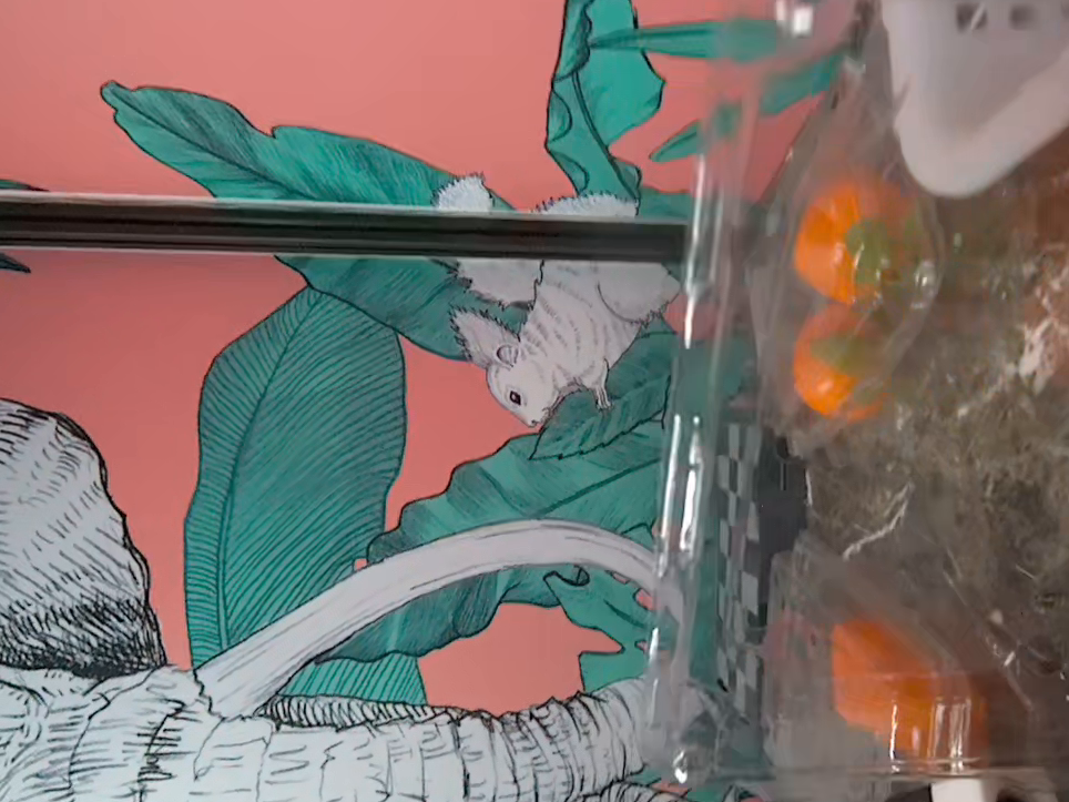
Operator: Between the green leaf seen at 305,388 and the orange seen at 823,369, which has the smaller pixel column number, counting from the image's left edge: the orange seen at 823,369 or the green leaf?
A: the green leaf
B: the orange
Robot: A: the green leaf
Operator: If the aim is to nudge the orange seen at 823,369 so it ends up nearer the green leaf, should the gripper contact the orange seen at 823,369 on its left or right side from the camera's perspective?
A: left
B: right
Robot: B: right
Operator: Does reaching the green leaf with the camera take a longer move than reaching the orange seen at 823,369?
A: yes
B: no
Robot: A: yes
